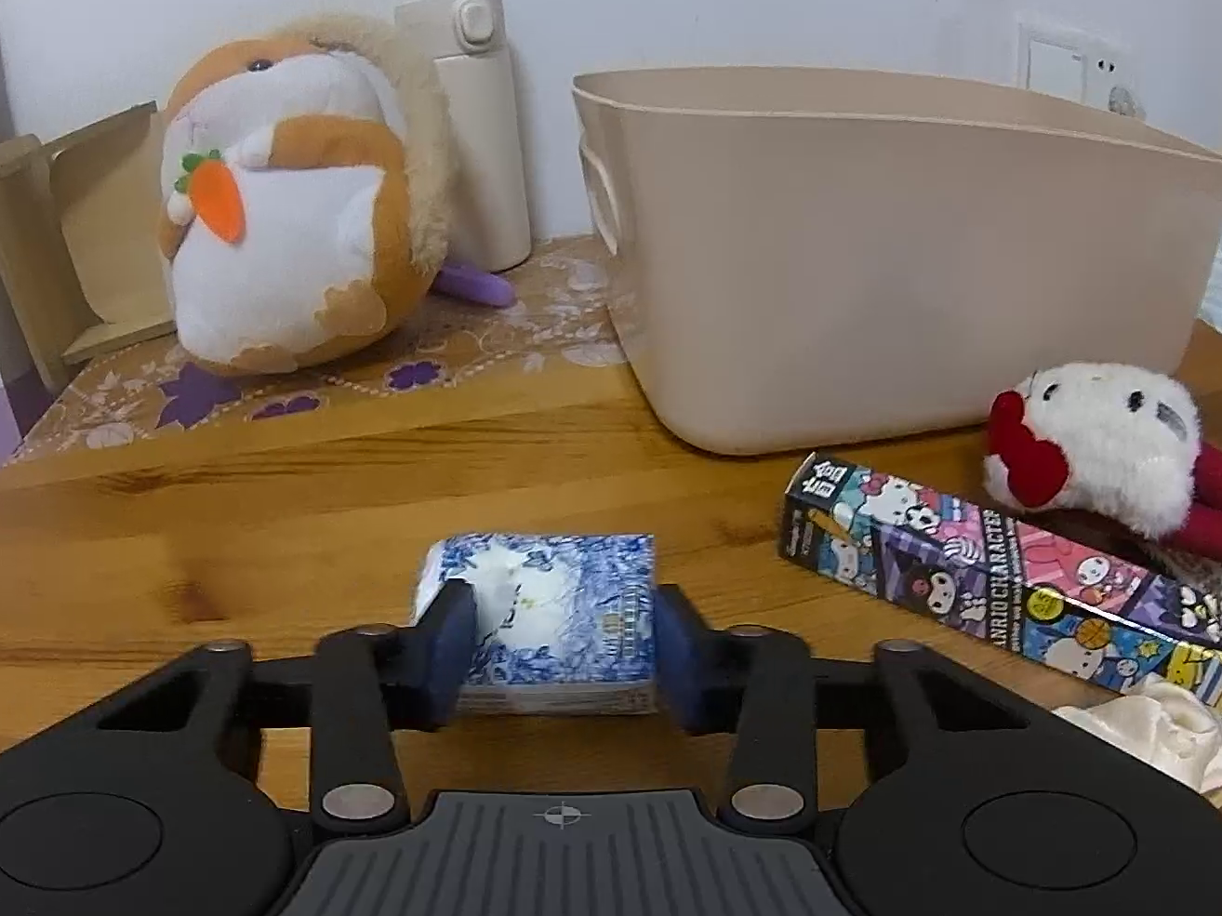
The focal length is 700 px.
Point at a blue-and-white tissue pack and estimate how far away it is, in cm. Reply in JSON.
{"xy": [563, 604], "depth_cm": 14.5}
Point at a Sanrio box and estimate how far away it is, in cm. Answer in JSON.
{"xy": [1095, 616], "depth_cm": 13.0}
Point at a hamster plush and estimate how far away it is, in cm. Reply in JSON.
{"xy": [304, 146], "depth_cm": 26.2}
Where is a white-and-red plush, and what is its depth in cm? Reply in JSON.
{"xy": [1084, 435], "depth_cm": 15.9}
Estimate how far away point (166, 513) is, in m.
0.242
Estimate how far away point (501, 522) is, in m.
0.223
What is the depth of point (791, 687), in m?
0.083
